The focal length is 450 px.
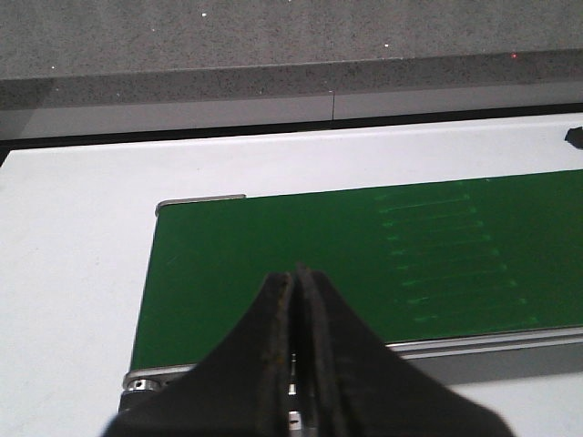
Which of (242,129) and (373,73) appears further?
(242,129)

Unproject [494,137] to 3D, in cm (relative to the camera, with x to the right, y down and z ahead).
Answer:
(25.0, -7.5, 55.6)

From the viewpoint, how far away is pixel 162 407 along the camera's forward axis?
0.06 m

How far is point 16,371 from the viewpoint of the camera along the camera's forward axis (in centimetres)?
36.1

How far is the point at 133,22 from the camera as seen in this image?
1.990ft

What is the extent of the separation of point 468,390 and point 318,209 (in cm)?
17.8

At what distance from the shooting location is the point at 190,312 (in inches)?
12.49

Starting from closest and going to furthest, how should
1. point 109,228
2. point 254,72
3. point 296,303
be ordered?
point 296,303 < point 109,228 < point 254,72

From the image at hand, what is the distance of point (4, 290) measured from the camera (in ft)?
1.37

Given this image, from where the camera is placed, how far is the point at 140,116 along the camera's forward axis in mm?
556

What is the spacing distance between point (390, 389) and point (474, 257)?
0.999ft

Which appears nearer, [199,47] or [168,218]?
[168,218]

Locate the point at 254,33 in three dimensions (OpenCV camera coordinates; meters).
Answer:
(-0.048, -0.211, 0.573)

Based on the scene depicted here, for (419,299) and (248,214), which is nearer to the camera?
(419,299)

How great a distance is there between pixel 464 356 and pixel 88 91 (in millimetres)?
476

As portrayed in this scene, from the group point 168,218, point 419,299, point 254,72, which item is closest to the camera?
point 419,299

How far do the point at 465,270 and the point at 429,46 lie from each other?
0.31m

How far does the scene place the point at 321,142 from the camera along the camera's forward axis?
1.849ft

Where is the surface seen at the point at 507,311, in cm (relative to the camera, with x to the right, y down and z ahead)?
(14.7, 7.8, 30.8)

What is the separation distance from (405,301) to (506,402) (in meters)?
0.11

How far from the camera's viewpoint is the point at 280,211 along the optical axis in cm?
38.4

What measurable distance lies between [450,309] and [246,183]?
27.5 cm

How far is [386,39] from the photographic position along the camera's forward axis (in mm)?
547
